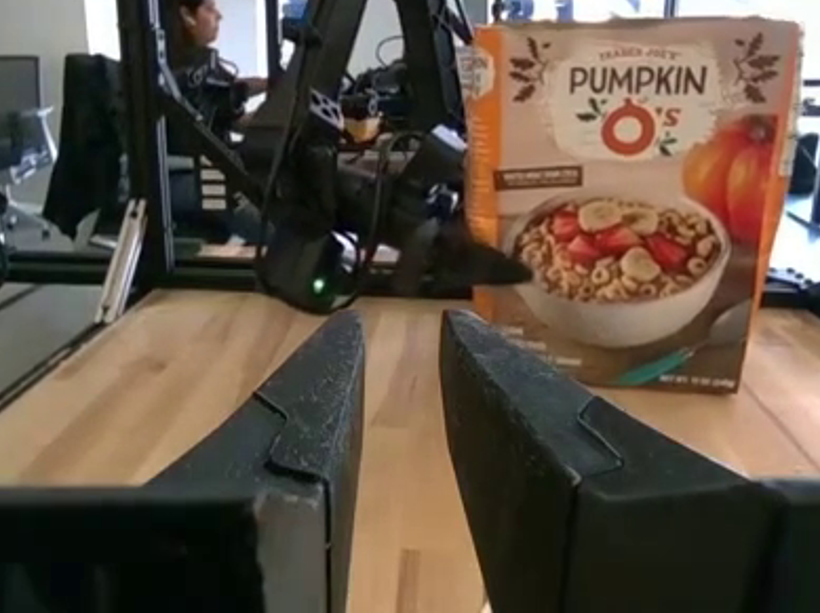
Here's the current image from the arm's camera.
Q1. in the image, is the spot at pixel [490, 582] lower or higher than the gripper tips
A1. Lower.

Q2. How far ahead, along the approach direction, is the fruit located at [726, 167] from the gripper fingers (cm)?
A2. 36.6 cm.

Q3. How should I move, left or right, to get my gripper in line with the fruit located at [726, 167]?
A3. Right.

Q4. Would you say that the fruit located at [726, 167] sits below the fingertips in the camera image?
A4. No.

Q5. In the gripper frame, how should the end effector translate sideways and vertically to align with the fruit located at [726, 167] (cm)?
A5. 24.7 cm right, 6.7 cm down.

